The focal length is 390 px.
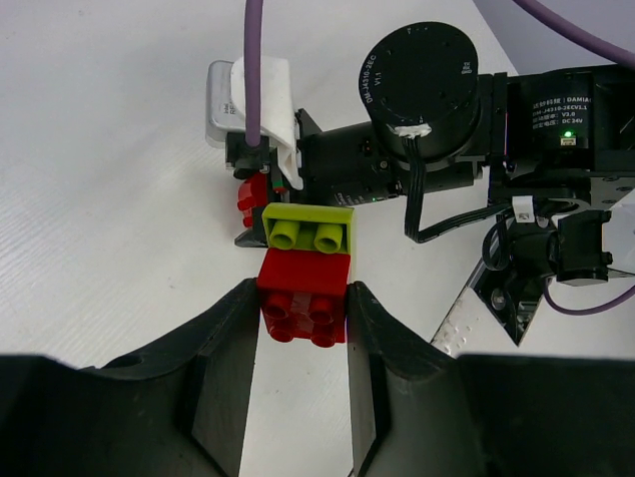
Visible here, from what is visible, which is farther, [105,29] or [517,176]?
[105,29]

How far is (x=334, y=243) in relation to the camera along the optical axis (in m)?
0.138

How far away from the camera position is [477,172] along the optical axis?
0.803 feet

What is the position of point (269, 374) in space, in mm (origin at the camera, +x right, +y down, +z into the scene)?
(-45, 128, 367)

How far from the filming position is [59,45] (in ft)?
1.033

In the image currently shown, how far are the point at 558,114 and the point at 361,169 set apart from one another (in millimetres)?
113

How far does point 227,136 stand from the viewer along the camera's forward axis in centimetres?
20.4

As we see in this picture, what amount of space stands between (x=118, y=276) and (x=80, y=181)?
3.19 inches

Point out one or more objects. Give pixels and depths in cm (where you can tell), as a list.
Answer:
- purple cable (255, 58)
- red brick (300, 300): 13.3 cm

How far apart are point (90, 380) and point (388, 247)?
423mm

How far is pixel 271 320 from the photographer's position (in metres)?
0.139

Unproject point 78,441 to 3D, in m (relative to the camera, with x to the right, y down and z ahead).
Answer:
(-0.026, 0.022, 0.041)

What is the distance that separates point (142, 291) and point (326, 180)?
18.2 cm

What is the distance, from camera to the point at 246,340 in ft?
0.384

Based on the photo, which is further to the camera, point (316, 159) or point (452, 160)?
point (316, 159)

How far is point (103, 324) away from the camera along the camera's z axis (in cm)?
30.6

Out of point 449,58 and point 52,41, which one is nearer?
point 449,58

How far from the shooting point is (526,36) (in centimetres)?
62.4
